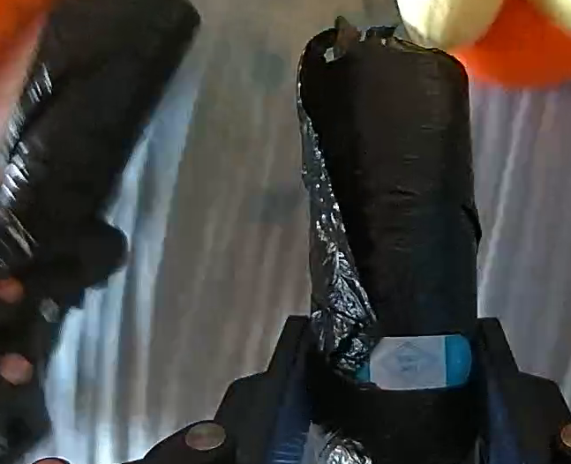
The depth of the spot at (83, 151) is 146 mm.
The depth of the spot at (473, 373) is 99 mm.
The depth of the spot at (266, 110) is 163 mm.
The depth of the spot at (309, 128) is 109 mm.
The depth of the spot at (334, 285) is 104 mm.
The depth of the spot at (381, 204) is 101 mm.
